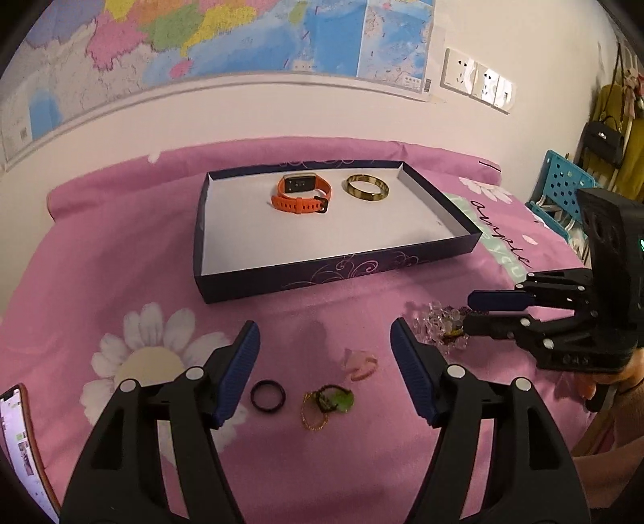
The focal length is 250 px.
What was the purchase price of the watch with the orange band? The photograph cannot show its price.
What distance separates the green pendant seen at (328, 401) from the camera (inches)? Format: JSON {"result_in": 5.2}
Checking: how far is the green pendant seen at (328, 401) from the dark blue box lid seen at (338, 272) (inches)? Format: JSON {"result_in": 4.1}
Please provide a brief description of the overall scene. A pink cloth with a floral pattern covers a surface on which a shallow dark box part holds an orange-banded watch and a gold-coloured bangle. Several small accessories lie on the cloth in front of it, and black gripper jaws enter from the bottom edge while another black gripper device is held at the right. A colourful map and electrical outlets are visible on the wall behind.
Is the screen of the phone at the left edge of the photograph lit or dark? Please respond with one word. Lit
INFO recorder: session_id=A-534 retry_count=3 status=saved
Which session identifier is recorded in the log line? The recorded session identifier is A-534.
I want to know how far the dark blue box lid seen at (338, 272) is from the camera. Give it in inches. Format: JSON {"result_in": 8.1}
